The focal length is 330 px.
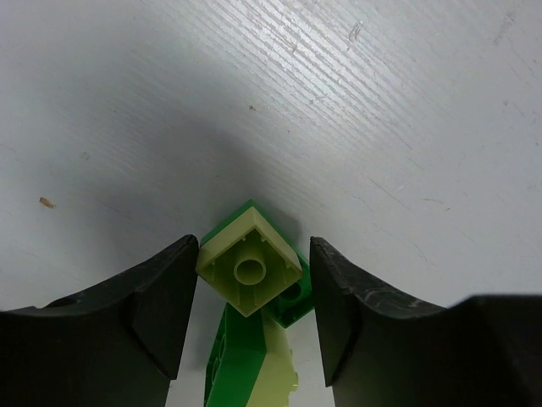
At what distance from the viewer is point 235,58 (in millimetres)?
135

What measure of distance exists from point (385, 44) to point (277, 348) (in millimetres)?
144

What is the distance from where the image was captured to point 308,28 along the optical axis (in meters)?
0.134

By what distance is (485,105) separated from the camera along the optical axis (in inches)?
5.97

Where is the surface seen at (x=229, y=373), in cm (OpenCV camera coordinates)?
(-1.6, 7.6, 15.2)

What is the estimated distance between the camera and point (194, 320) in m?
0.179

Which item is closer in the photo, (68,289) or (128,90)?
(128,90)

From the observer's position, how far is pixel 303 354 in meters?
0.195

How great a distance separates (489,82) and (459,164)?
3.8 centimetres

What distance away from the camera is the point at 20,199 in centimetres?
14.8

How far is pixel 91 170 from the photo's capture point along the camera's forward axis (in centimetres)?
14.6

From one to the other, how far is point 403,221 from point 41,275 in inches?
7.22

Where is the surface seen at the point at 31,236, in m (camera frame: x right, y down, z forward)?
(-0.109, 0.014, 0.154)

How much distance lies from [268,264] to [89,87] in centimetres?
10.4

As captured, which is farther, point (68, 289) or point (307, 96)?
point (68, 289)

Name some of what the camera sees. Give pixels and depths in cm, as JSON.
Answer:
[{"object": "pale yellow-green lego", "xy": [250, 270], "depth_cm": 14.0}]

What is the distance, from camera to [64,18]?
12.5 centimetres
